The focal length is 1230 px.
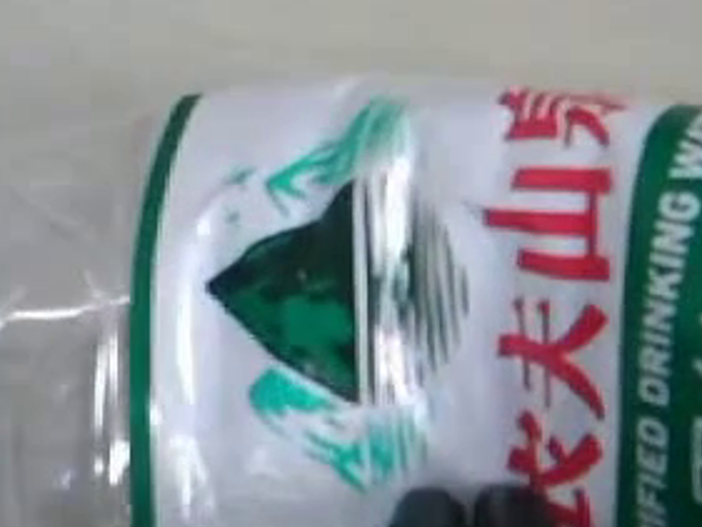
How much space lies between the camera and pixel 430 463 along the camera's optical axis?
0.384ft

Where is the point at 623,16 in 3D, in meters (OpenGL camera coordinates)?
(0.029, 0.026, -0.128)

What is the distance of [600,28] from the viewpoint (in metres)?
0.129

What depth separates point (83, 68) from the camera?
156 millimetres

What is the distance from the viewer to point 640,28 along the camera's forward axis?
0.419ft

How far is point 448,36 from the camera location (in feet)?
0.446

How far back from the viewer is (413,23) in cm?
13.8

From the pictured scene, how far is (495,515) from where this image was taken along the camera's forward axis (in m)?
0.108

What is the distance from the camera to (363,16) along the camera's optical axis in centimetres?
14.0

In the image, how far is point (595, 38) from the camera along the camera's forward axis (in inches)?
5.10
